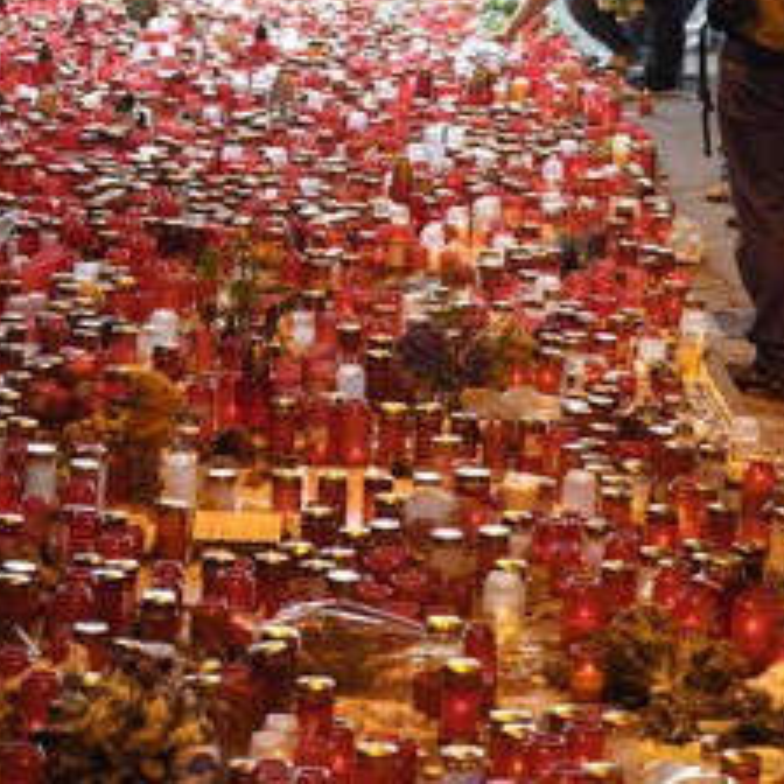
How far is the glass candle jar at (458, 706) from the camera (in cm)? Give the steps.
Opposite edges: (463, 657), (461, 744)
Physical span ≈ 17.1 cm
Span in the image = √((463 − 461)² + (744 − 657)²) = 87 px
Focal length ≈ 3610 px
Distance = focal length × physical span ÷ span in the image = 3610 × 17.1 ÷ 87 = 709.6 cm
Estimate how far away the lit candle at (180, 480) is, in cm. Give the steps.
Opposite edges: (180, 448), (180, 502)
Physical span ≈ 12.9 cm
Span in the image = 502 − 448 = 54 px
Distance = focal length × physical span ÷ span in the image = 3610 × 12.9 ÷ 54 = 862.4 cm
